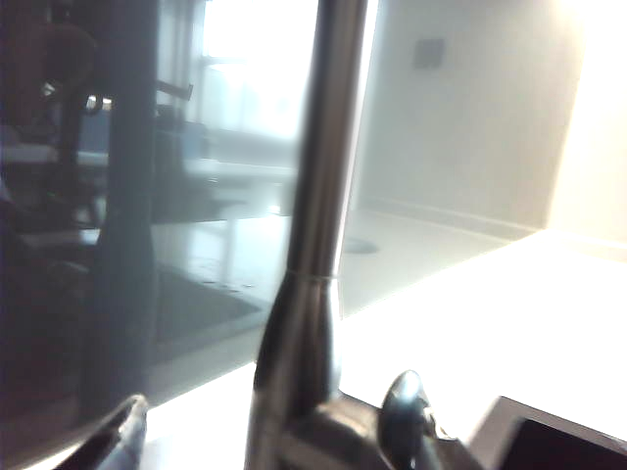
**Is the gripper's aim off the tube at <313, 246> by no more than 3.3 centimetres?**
Yes

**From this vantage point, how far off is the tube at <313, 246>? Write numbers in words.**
Nineteen centimetres

